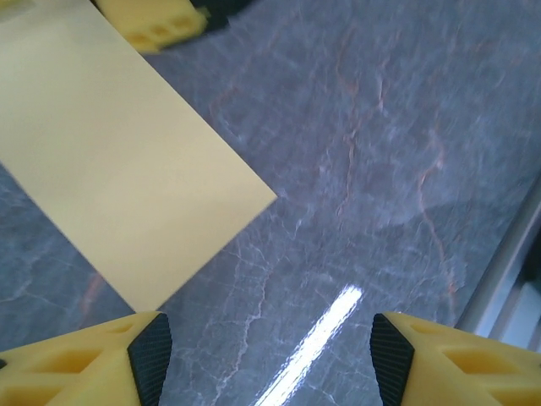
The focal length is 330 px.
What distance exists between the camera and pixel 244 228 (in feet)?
0.659

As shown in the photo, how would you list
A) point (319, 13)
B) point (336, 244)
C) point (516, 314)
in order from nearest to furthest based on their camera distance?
point (336, 244), point (516, 314), point (319, 13)

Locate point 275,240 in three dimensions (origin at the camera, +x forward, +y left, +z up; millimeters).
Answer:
(204, -5, -23)

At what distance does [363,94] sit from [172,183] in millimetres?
166

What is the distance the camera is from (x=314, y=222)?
0.216 meters

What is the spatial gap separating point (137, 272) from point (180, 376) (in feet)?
0.189

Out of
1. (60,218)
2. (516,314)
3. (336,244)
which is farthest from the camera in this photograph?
(516,314)

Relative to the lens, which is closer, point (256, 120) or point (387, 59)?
point (256, 120)

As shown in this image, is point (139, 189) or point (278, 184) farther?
point (278, 184)

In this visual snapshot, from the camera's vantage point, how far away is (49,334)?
6.17 inches

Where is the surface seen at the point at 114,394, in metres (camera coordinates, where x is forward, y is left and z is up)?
(0.063, 0.029, -0.037)

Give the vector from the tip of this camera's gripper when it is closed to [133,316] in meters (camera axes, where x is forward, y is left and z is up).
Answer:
(-0.008, 0.036, 0.005)

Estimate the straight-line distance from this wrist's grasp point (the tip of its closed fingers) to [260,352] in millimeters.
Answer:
101

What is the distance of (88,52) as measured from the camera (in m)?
0.202

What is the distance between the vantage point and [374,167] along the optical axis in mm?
244

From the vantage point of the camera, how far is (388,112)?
0.867 ft

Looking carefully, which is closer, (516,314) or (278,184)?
(278,184)

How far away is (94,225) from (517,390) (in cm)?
18.2

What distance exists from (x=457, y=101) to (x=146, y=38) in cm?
26.7

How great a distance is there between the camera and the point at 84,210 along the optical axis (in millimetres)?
177

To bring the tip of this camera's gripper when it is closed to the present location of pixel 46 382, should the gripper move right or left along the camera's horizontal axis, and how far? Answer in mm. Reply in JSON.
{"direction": "left", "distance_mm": 40}

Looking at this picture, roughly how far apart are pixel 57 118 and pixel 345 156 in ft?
0.600

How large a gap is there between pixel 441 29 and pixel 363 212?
0.221 meters

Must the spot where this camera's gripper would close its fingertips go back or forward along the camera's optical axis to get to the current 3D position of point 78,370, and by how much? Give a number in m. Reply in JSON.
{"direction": "back", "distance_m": 0.022}

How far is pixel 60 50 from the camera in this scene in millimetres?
196

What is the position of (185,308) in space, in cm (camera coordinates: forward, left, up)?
(17.8, 4.3, -5.6)

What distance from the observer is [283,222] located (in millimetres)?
209
